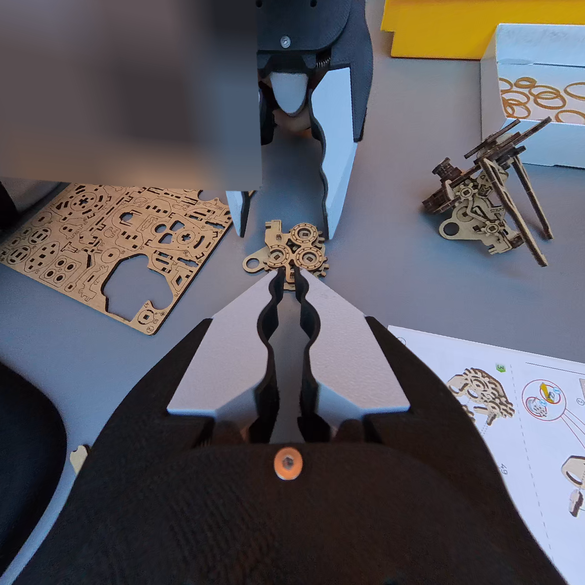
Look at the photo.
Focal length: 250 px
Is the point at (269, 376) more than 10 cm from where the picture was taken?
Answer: no
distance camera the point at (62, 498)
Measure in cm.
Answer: about 13.1 cm
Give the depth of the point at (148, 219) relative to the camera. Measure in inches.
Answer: about 8.5 in
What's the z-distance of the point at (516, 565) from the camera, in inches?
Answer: about 1.6 in
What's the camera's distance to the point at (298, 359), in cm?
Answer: about 15.6 cm
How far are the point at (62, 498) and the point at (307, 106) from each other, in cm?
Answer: about 29.6 cm
